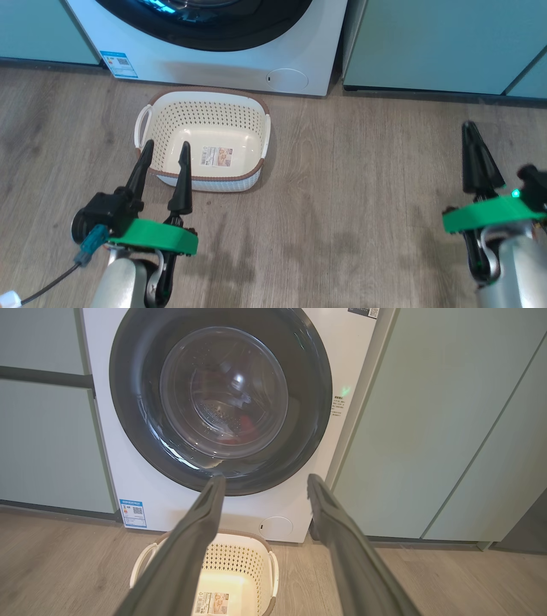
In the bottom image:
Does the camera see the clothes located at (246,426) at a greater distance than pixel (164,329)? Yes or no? Yes.
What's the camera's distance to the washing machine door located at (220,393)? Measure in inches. Its depth is about 20.0 in.
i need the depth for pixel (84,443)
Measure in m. The camera is 0.529 m from pixel (84,443).
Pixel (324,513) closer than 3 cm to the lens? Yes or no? No.
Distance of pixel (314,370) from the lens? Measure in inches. 17.8 in or so.
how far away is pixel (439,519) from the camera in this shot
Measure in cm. Pixel (439,519) sits about 73.5 cm away.
